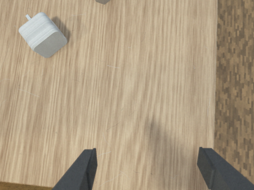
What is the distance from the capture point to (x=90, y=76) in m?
0.276

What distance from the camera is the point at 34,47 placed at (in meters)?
0.246

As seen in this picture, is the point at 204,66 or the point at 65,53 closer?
the point at 204,66

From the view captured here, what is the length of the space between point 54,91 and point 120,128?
0.114 m

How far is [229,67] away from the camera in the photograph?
3.311 ft

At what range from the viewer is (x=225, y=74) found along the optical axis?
1.006m

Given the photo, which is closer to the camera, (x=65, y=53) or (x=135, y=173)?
(x=135, y=173)

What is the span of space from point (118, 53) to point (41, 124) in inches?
6.12

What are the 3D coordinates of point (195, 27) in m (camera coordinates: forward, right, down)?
(0.271, 0.100, -0.099)

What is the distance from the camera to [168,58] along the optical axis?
0.882ft

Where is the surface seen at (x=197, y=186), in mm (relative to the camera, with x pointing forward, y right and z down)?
(244, 94, 123)

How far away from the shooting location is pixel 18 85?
28.4 cm

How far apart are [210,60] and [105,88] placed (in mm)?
157

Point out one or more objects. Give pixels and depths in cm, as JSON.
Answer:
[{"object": "plug", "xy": [42, 35], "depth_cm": 24.4}]

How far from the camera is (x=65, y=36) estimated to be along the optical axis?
0.942 ft

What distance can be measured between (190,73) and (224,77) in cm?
86.7

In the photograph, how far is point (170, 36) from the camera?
27.3cm
